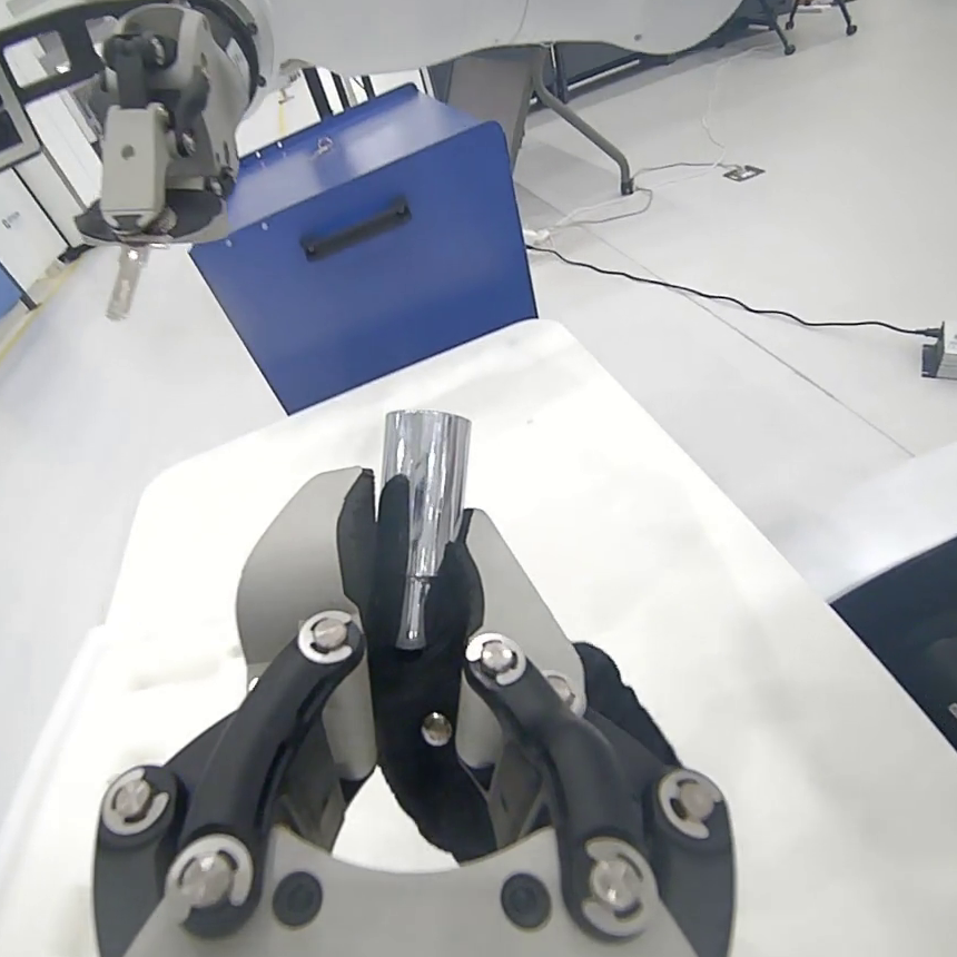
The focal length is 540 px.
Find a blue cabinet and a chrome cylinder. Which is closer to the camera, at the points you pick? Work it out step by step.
Blue cabinet: at (371, 250), depth ≈ 67.4 cm
Chrome cylinder: at (427, 475), depth ≈ 11.0 cm
Depths: 11.0 < 67.4
Answer: chrome cylinder
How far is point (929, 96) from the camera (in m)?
2.08
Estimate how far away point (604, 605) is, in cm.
39.1
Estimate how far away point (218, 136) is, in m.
0.24
